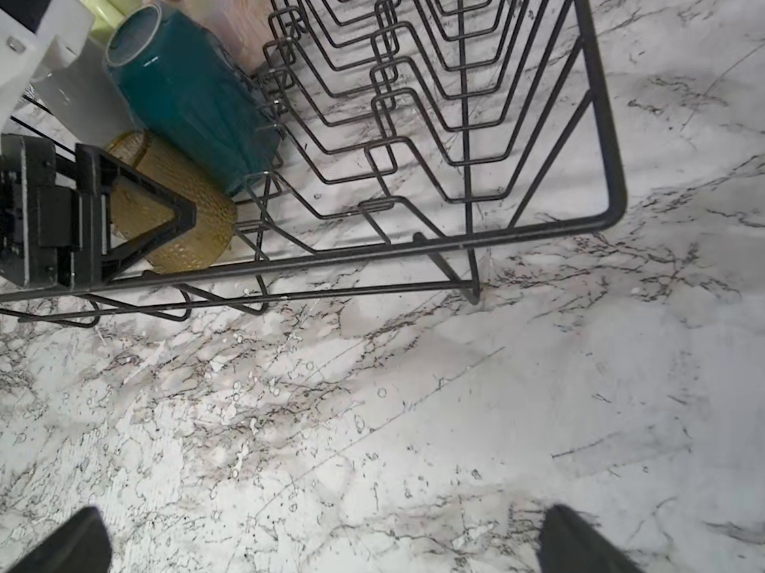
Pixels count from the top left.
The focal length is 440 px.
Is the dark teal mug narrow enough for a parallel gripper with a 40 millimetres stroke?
No
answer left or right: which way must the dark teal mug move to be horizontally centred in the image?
right
